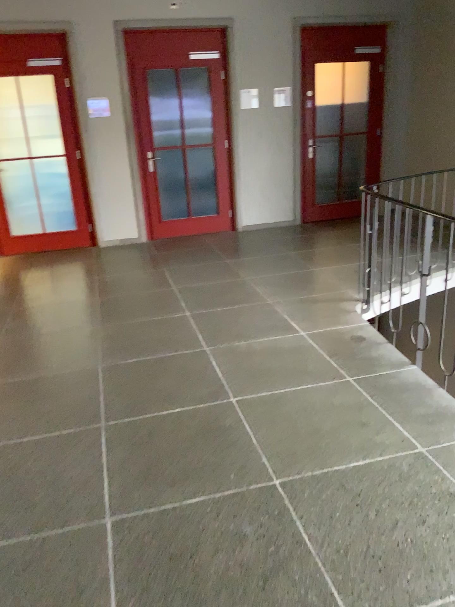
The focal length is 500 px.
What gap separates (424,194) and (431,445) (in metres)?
2.49

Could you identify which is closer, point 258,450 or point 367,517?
point 367,517

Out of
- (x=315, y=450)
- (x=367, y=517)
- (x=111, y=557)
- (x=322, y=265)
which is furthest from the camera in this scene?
(x=322, y=265)

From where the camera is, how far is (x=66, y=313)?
4.09 metres

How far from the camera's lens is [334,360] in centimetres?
310

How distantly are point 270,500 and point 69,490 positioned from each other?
0.84 m

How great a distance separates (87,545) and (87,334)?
6.57ft

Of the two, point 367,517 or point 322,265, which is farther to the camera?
point 322,265

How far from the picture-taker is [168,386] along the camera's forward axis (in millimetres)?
2885

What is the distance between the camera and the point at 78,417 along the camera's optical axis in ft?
8.62

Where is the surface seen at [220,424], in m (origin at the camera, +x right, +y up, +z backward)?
(-0.03, -0.63, -2.51)

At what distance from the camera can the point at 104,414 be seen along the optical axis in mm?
2635

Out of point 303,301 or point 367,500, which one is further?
point 303,301

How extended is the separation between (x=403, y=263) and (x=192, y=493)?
305cm

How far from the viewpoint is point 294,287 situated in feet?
14.4

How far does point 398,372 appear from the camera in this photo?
2.93m

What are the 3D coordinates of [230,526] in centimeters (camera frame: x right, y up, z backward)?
(1, -85, -188)

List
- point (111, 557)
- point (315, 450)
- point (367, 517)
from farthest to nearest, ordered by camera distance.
point (315, 450), point (367, 517), point (111, 557)

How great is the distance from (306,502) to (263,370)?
111 centimetres

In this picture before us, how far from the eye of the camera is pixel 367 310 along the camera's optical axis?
358 cm

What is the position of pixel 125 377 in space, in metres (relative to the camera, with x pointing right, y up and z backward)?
(-0.60, -0.48, -3.01)

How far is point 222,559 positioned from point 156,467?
59 centimetres

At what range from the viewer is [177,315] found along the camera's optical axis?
3908 millimetres
